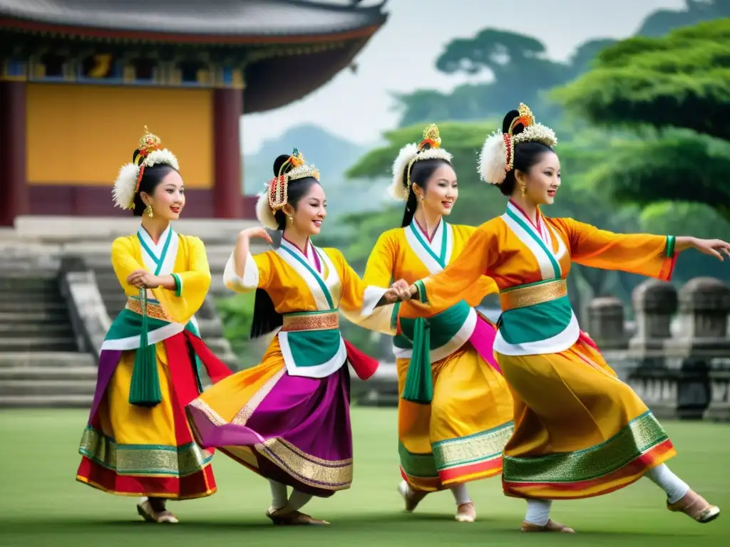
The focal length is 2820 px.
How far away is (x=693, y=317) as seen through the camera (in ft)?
100

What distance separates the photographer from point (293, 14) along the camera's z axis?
52781 millimetres

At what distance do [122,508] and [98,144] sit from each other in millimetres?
35488

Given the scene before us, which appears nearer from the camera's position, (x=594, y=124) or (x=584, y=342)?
(x=584, y=342)

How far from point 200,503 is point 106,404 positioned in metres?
1.61

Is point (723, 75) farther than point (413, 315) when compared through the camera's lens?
Yes

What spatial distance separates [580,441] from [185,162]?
39329 mm

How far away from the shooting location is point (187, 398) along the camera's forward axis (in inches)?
559

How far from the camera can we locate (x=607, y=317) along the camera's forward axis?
1415 inches

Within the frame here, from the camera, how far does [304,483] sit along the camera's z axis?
516 inches

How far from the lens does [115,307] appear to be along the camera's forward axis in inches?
1585

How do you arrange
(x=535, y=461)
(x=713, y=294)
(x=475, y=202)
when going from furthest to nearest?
(x=475, y=202) → (x=713, y=294) → (x=535, y=461)

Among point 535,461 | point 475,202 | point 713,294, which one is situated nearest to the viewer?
point 535,461

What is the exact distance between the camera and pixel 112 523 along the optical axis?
534 inches

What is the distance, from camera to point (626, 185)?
3666cm

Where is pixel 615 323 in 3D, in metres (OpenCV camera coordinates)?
(3.20, 0.63, 35.97)

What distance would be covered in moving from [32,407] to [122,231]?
14.9 meters

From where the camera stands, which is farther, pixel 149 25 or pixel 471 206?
pixel 471 206

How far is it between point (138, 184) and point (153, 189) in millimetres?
129

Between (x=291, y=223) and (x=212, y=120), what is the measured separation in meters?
37.9

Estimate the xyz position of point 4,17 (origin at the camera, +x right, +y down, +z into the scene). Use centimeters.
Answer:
(-584, -415, 4566)

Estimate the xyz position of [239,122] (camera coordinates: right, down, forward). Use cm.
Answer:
(-232, -281, 5219)

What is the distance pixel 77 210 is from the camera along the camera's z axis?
49687 millimetres
